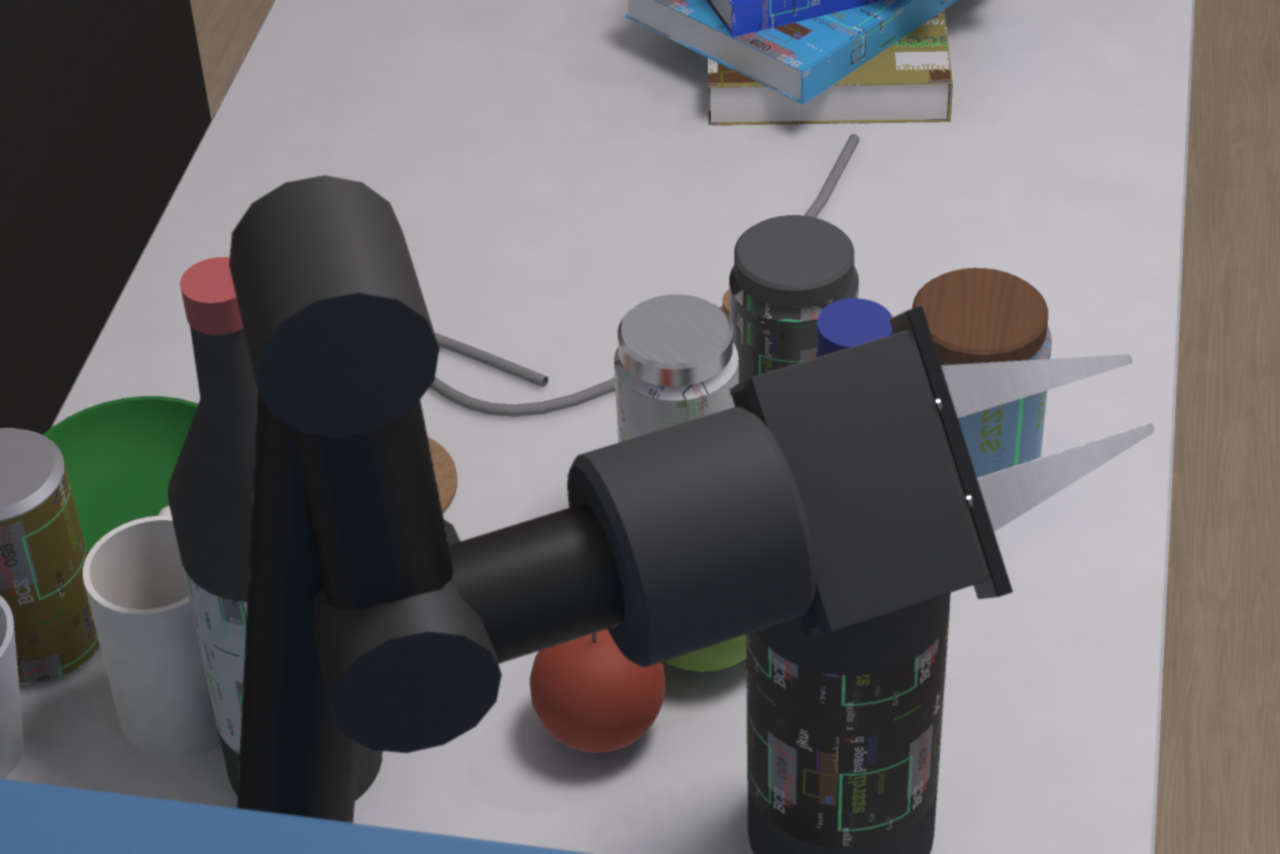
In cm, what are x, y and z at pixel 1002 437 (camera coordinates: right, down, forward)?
(18.9, 0.5, 134.4)

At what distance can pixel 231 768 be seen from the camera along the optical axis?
122.8 cm

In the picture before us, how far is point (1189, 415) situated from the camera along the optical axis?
2650 mm

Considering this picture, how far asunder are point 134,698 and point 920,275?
0.54m

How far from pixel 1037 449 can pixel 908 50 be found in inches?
14.58

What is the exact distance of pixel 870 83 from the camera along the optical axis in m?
1.62

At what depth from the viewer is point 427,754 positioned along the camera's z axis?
4.128 ft

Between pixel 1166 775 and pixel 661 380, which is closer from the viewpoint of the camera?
pixel 661 380

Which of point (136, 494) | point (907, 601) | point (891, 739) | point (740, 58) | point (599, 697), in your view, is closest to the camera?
point (907, 601)

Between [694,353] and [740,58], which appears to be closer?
[694,353]

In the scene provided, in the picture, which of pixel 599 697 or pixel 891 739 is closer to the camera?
pixel 891 739

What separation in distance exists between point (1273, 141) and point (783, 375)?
7.454ft

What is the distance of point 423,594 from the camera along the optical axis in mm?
805

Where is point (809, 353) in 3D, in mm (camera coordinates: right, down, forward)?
(87, -38, 1323)

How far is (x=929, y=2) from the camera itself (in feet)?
5.44

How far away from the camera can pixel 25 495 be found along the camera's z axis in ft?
4.02

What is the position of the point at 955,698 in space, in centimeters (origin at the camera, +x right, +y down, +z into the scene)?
(15.6, 13.4, 127.3)

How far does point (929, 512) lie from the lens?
2.818 ft

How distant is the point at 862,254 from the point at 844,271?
23.3 cm

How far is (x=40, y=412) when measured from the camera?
201.5 centimetres

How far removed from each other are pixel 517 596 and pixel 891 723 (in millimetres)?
330

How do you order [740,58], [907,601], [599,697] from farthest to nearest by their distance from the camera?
[740,58]
[599,697]
[907,601]

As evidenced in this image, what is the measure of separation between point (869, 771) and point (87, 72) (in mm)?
1150
